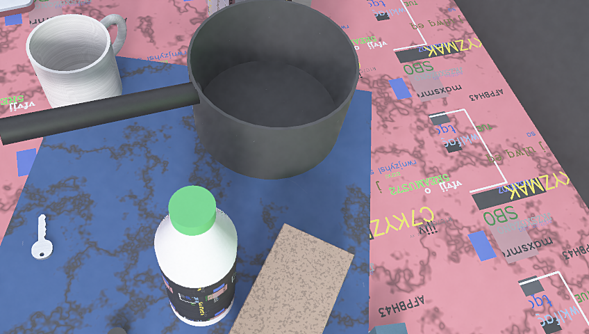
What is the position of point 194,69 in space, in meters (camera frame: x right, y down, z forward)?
(-0.103, -0.100, 0.551)

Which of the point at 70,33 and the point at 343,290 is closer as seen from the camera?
the point at 343,290

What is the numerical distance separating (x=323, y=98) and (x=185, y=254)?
1.040 ft

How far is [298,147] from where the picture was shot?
0.519 m

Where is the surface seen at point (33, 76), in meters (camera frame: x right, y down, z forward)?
(-0.294, -0.102, 0.605)

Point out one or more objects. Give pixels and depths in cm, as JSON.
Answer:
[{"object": "mug", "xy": [74, 52], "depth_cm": 59.7}, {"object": "pot", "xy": [246, 81], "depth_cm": 62.6}, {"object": "key", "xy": [42, 241], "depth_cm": 50.2}, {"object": "bottle", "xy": [197, 257], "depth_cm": 36.4}]

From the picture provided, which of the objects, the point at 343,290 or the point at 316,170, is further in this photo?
the point at 316,170

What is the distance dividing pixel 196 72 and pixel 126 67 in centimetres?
10.8

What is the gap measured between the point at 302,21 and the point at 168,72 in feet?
0.551

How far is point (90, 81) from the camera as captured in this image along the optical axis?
537 millimetres

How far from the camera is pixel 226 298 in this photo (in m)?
0.446

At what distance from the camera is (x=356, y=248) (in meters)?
0.538

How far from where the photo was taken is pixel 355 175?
0.582 meters

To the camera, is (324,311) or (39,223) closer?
(324,311)

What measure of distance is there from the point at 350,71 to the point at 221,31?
0.145m

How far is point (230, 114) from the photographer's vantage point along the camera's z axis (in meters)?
0.600

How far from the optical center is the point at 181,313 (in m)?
0.460

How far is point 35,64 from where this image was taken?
0.517m
